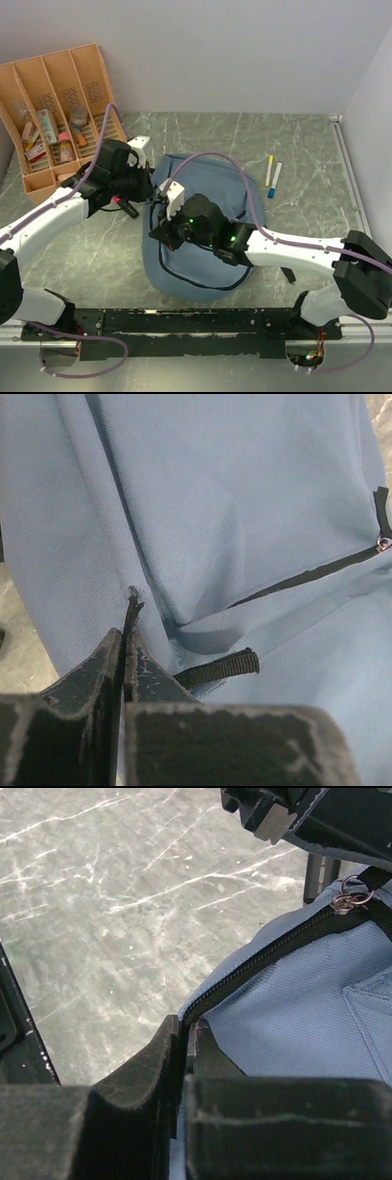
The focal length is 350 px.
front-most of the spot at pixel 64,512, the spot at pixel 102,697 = the spot at pixel 102,697
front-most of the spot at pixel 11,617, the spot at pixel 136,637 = the spot at pixel 136,637
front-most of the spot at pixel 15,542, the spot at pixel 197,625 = the spot at pixel 15,542
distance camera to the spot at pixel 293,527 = 284 mm
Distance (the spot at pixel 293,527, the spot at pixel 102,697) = 240 mm
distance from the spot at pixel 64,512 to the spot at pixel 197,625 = 100 mm
